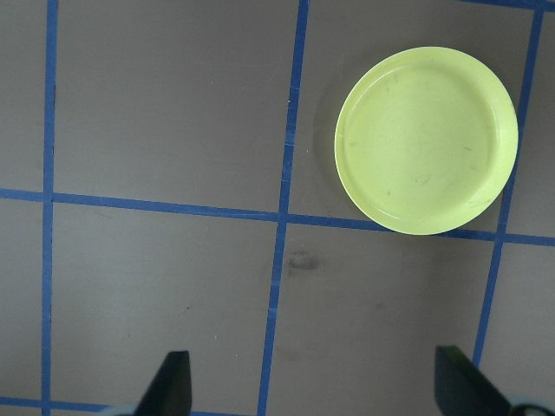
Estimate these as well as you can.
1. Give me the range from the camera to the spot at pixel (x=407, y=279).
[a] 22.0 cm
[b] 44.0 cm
b
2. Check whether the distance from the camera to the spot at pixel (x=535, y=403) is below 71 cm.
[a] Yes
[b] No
a
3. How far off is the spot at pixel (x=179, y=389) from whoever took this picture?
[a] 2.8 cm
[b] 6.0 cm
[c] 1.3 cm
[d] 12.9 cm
d
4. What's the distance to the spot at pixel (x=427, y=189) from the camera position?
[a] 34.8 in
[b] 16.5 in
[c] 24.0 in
b
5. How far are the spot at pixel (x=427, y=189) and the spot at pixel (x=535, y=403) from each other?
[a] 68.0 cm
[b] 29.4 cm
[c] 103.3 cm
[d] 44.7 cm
b
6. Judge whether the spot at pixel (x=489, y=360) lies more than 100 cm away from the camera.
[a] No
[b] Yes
a
